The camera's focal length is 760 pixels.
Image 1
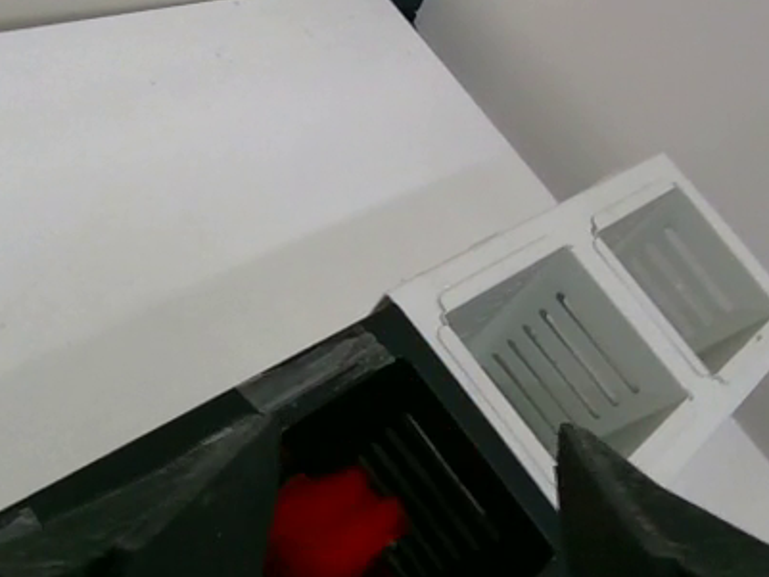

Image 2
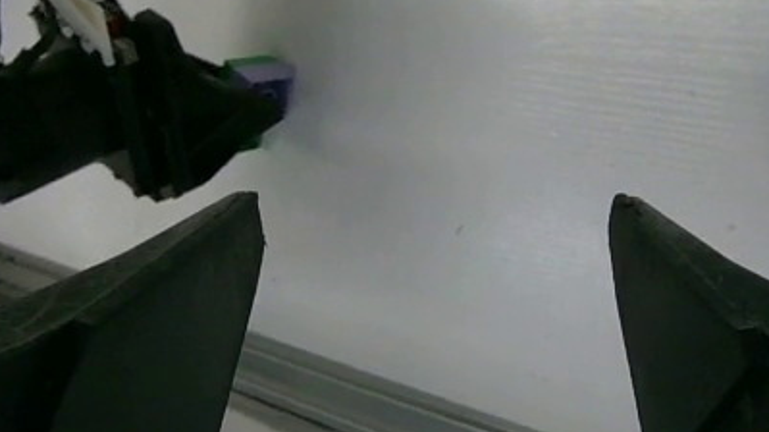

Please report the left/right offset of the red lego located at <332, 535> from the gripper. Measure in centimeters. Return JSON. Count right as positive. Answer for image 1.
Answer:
{"right_cm": -3.2}
